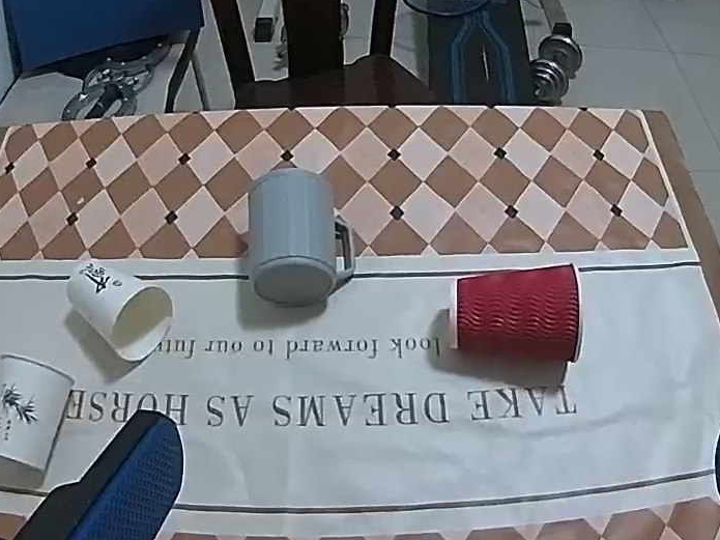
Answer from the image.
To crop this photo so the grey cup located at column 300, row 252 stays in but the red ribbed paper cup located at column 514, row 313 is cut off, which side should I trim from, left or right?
right
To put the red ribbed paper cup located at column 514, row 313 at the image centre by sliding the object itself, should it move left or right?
left
